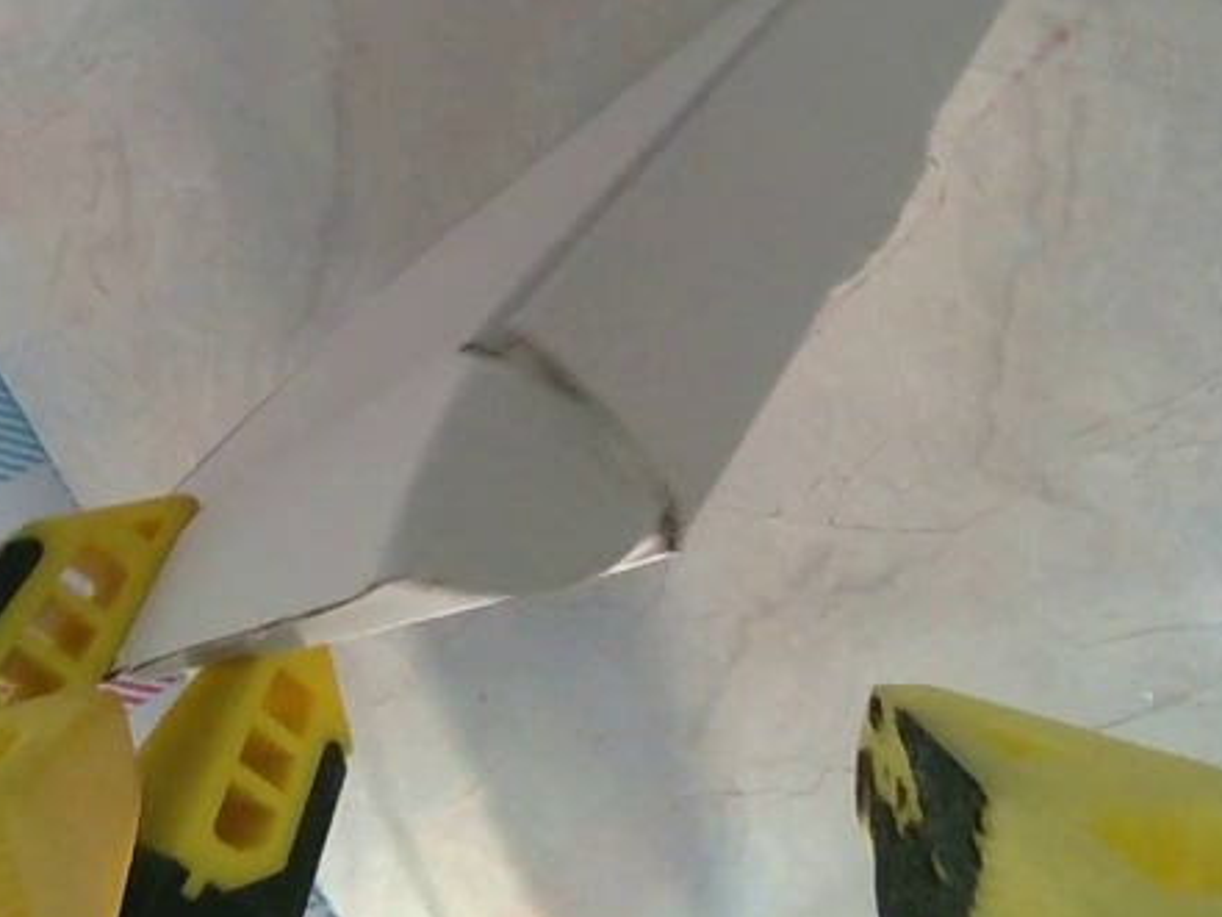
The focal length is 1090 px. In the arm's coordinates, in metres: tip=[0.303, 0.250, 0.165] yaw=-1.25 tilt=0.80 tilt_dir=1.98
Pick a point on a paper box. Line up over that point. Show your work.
Paper box: pixel (710, 259)
Going straight down, the gripper lands at: (1120, 222)
Gap right in the image ≈ -0.013 m
Gap up in the image ≈ 0.025 m (measured in the arm's xy plane; from this camera angle, the point appears below the landing spot)
Image right, in the arm's axes = (cos(yaw), sin(yaw)) = (cos(-1.25), sin(-1.25)) = (0.315, -0.949)
Image up, in the arm's axes = (-sin(yaw), cos(yaw)) = (0.949, 0.315)
Move = gap right × image right + gap up × image up = -0.013 × (0.315, -0.949) + 0.025 × (0.949, 0.315) = (0.020, 0.020) m
Goal = tip + move = (0.303, 0.250) + (0.020, 0.020) = (0.323, 0.270) m
Distance to move = √(0.020² + 0.020²) = 0.028 m
Lined up to begin with (within 0.02 m)? 0.028 ≥ 0.02, so no
